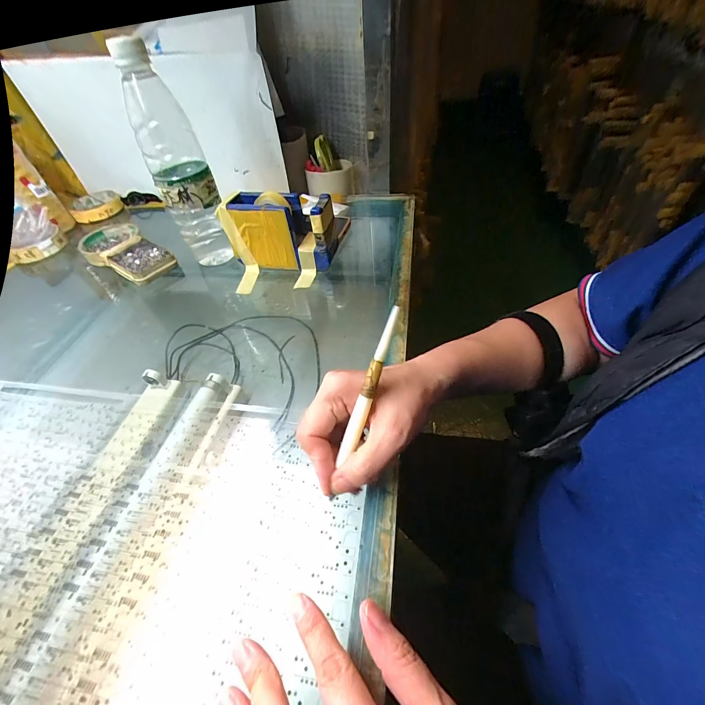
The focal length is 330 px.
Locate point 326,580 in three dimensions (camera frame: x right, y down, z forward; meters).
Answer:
(-0.016, 0.141, 0.202)

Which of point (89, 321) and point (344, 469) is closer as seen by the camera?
point (344, 469)

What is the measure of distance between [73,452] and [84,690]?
0.167 meters

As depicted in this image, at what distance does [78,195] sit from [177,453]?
67.6cm

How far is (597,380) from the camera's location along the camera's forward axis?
0.760 feet

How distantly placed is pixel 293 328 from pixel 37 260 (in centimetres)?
41.1

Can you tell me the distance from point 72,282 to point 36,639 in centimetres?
66.8

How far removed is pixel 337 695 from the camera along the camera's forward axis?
0.152 m

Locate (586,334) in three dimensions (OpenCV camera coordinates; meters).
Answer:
(0.208, -0.016, 0.293)

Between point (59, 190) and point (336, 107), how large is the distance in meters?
0.551

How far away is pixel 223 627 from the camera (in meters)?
0.191

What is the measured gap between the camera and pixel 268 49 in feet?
1.738

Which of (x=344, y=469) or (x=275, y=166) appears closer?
(x=344, y=469)

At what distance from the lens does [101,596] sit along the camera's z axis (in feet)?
0.679

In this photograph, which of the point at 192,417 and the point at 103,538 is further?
the point at 192,417

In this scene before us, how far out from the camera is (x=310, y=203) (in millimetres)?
510

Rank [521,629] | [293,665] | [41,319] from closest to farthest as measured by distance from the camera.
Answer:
[293,665] → [521,629] → [41,319]

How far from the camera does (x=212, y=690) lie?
17.4cm

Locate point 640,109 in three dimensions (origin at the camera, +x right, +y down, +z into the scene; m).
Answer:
(1.106, -0.931, 1.259)

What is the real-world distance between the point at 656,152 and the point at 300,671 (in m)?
1.493

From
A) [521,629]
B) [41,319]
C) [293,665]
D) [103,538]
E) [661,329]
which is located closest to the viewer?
[293,665]

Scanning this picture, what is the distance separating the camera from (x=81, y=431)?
29.2 cm

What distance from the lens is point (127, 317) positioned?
0.683 m
